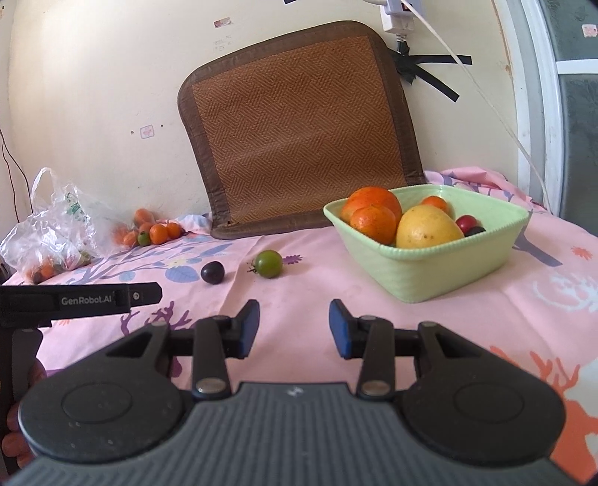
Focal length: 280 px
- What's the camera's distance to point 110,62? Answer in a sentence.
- Point 110,62 has a depth from the camera of 42.2 cm.
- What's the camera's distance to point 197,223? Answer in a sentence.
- Point 197,223 has a depth from the camera of 50.2 cm.
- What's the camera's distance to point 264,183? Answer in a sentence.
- Point 264,183 has a depth from the camera of 49.2 cm.
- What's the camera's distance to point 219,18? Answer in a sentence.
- Point 219,18 has a depth from the camera of 38.6 cm.
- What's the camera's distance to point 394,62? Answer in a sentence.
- Point 394,62 has a depth from the camera of 38.6 cm.
